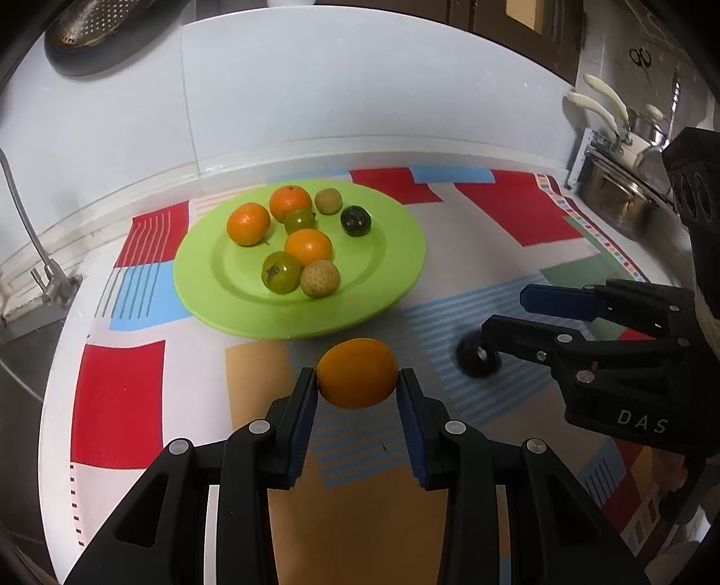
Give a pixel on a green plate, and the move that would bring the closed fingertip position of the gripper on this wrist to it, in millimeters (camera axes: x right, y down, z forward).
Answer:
(383, 270), offset (20, -60, 74)

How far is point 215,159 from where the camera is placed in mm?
268

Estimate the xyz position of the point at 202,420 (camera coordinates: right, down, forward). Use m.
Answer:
(-0.090, 0.067, 0.133)

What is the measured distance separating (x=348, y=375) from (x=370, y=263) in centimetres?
13.0

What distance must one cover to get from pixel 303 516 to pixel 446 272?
0.206 metres

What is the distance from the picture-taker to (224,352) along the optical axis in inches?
6.51

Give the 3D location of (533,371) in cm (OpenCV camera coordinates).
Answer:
(12.5, 4.6, 16.3)

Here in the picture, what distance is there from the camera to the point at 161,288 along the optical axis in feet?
0.656

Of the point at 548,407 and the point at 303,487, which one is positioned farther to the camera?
the point at 548,407

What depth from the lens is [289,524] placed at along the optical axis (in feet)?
0.331

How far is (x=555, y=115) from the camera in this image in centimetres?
33.3

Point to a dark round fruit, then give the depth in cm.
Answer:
(477, 358), 16.9 cm

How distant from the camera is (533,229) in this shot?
0.294 metres

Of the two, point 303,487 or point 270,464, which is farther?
point 303,487

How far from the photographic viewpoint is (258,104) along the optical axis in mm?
238

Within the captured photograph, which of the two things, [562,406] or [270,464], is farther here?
[562,406]

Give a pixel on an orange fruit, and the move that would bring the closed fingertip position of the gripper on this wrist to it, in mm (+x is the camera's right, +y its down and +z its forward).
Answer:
(358, 378), offset (1, -7, -27)

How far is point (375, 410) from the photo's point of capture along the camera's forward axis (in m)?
0.146

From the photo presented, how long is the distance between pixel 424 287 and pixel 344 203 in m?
0.128

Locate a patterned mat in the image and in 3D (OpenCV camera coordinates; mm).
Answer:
(518,216), at (215, -118, 311)

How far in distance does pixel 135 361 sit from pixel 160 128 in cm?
25.8
